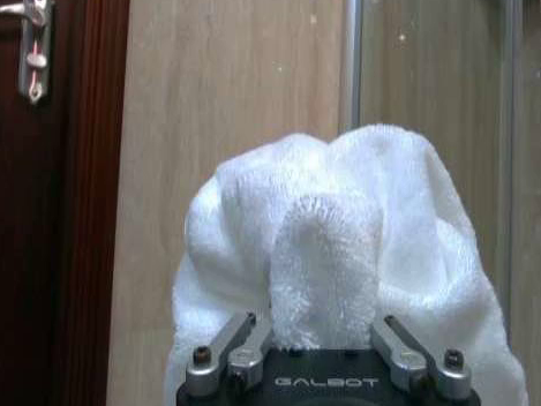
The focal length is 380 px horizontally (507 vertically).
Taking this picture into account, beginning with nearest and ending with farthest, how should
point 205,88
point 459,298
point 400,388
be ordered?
point 400,388
point 459,298
point 205,88

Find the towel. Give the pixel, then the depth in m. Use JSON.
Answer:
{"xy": [343, 249], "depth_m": 0.165}

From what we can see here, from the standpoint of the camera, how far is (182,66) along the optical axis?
710mm

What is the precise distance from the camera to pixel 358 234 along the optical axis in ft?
0.546

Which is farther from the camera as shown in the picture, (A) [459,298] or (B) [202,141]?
(B) [202,141]

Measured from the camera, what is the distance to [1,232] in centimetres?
64.8

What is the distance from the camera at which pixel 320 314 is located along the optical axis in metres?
0.166

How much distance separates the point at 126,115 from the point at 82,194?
122 mm

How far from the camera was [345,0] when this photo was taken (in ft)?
3.057

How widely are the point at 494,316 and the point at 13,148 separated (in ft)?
2.382

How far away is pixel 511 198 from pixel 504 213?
22 millimetres

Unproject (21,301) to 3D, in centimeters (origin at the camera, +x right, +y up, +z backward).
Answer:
(-41.9, -12.4, -66.3)

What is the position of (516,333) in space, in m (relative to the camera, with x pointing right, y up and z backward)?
(0.409, -0.164, -0.601)

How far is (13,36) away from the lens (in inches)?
25.57

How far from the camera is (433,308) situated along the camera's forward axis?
185 millimetres

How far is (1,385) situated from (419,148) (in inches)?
28.69

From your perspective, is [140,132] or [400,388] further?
[140,132]

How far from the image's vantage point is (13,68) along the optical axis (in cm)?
65.1
